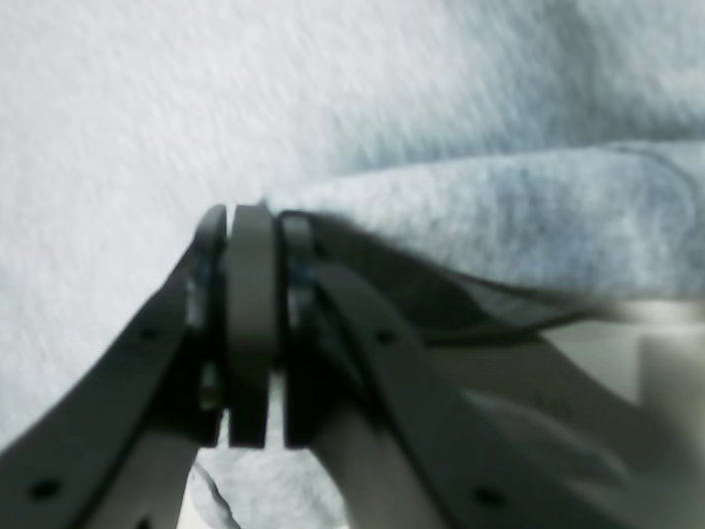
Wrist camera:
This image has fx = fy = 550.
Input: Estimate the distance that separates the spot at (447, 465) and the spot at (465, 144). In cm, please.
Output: approx 13.6 cm
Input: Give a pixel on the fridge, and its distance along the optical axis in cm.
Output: No fridge in view, so I can't say.
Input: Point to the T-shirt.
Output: (21, 134)
